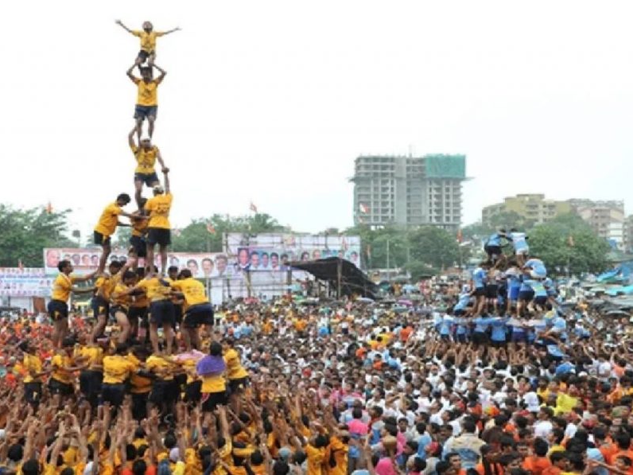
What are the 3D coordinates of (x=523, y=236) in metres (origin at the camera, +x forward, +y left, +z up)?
(21.01, -5.59, 0.02)

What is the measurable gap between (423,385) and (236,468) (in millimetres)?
4550

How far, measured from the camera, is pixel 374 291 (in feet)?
150

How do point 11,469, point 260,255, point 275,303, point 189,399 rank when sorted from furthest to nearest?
point 260,255, point 275,303, point 189,399, point 11,469

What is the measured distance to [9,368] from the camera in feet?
52.5

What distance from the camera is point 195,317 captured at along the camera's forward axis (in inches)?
489

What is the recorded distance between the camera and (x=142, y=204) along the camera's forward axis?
587 inches

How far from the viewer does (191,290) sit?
12.4 meters

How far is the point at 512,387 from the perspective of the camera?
1245cm

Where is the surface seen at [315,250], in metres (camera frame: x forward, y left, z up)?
(53.95, 0.08, -0.88)

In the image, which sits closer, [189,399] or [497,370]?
[189,399]

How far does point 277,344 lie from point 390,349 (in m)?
4.04

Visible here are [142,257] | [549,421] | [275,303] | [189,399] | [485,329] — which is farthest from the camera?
[275,303]

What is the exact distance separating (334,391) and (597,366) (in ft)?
21.9

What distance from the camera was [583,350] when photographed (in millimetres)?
18788

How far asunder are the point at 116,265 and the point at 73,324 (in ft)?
35.4

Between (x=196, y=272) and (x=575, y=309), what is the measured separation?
2000cm

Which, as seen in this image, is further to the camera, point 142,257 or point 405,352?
point 405,352

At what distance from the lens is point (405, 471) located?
363 inches

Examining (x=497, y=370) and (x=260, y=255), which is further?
(x=260, y=255)

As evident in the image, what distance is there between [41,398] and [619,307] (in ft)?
94.9

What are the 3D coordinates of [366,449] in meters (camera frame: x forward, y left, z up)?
(8.84, -0.56, -2.40)

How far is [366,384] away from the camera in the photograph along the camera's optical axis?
13.9m
